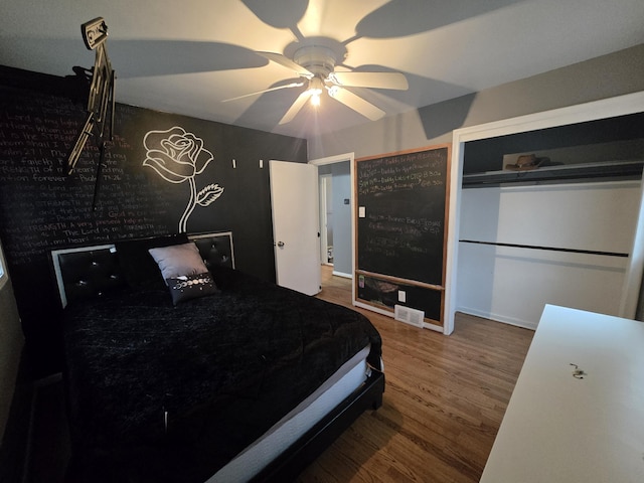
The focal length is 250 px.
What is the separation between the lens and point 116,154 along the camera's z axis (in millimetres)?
2355

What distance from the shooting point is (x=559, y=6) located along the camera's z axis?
1.31 m

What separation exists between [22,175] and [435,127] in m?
3.61

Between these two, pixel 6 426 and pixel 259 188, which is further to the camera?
pixel 259 188

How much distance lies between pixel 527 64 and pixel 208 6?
2.18 meters

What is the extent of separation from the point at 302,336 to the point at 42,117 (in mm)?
2646

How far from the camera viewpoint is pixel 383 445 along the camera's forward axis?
5.14ft

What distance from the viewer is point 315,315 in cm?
169

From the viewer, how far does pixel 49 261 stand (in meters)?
2.03

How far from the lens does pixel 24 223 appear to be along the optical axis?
6.53 feet

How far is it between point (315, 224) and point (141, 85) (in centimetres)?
252

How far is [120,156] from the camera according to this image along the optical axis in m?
2.38

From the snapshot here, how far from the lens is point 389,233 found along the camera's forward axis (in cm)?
313

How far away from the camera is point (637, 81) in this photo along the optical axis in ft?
5.53

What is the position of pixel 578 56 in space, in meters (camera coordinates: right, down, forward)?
(1.79, -1.29, 1.77)

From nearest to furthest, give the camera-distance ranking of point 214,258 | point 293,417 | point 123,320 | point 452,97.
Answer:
point 293,417 → point 123,320 → point 452,97 → point 214,258

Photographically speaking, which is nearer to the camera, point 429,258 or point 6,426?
point 6,426

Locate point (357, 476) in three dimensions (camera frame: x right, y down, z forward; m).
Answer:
(0.20, 1.29, 1.39)

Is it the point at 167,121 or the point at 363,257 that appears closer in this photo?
the point at 167,121

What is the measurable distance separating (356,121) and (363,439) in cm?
310

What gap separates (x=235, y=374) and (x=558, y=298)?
328 centimetres

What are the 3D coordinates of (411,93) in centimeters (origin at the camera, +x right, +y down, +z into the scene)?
(82, -136, 232)

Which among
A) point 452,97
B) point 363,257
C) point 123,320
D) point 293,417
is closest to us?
point 293,417
